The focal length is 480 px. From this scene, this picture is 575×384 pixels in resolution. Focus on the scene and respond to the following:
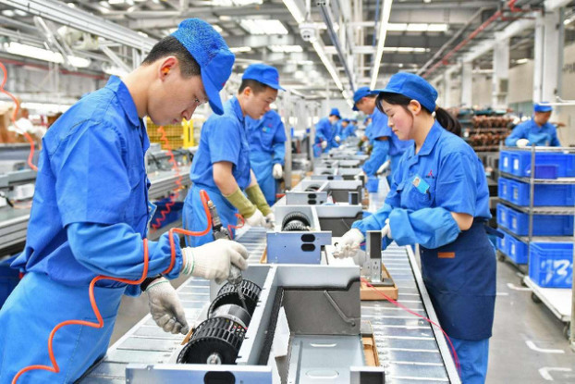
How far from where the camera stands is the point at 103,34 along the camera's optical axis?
140 inches

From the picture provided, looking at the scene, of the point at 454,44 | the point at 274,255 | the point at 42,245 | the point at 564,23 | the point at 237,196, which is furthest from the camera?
the point at 454,44

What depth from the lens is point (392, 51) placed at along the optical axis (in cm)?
1552

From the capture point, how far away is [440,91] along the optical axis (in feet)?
67.2

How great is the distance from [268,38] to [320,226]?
414 inches

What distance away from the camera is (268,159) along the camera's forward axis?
5980 millimetres

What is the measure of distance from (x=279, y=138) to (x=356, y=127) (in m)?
14.2

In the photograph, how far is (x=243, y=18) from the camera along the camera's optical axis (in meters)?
9.91

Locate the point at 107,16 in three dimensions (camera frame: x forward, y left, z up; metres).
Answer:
(9.36, 3.54, 3.46)

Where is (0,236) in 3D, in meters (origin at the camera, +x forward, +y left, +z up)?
(3.02, 1.82, -0.28)

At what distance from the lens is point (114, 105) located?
4.01 feet

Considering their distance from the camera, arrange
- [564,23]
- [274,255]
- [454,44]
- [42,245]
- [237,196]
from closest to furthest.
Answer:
[42,245] < [274,255] < [237,196] < [564,23] < [454,44]

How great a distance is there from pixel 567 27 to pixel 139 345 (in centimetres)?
1189

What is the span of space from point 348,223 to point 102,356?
1526mm

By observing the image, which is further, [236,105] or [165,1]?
[165,1]

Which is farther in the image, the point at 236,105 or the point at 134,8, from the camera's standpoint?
the point at 134,8

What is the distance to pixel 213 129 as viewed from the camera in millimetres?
2730

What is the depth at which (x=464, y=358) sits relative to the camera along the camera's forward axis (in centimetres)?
201

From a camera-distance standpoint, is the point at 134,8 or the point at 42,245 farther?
the point at 134,8

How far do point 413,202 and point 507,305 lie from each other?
3.07m

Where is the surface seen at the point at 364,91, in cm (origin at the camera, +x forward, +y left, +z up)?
(476, -77, 101)

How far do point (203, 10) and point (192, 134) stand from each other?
3096 mm

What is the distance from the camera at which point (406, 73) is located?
2004 mm
